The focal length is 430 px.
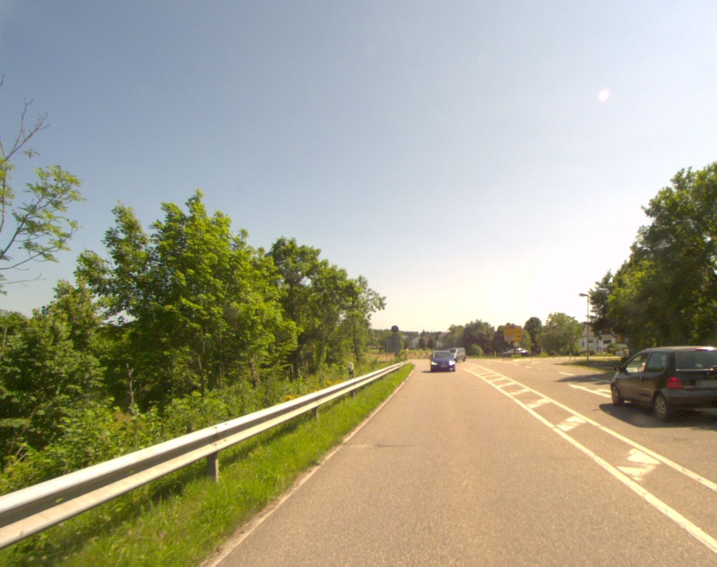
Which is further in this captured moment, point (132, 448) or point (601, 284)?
point (601, 284)

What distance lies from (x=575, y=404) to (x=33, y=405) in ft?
46.8

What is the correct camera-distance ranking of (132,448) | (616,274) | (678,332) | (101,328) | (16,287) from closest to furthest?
(132,448) → (16,287) → (101,328) → (678,332) → (616,274)

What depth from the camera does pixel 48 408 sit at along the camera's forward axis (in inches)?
513

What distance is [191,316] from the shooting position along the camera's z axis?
60.0 ft

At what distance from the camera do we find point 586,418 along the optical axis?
8.26m

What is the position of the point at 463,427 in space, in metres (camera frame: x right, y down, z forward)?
(2.17, 2.90, 8.23)

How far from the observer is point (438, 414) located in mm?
10056

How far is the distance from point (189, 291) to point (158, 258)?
14.3 feet

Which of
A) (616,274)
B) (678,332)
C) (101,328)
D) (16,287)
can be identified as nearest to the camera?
(16,287)

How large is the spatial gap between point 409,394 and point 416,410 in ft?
14.1

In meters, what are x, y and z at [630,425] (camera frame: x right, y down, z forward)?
(5.31, 2.70, 7.24)

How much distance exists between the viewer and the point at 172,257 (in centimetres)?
1989

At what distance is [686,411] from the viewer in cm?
609

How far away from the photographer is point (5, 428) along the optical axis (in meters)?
12.0

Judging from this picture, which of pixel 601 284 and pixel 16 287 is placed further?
pixel 601 284

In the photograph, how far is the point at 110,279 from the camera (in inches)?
686

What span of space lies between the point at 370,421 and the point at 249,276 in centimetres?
1166

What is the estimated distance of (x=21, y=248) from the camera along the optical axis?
35.1ft

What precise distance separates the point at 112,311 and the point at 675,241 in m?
24.0

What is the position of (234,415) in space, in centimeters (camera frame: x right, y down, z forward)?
(-337, 382, 1283)

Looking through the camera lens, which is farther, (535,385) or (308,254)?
(308,254)

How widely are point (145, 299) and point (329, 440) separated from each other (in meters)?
15.8
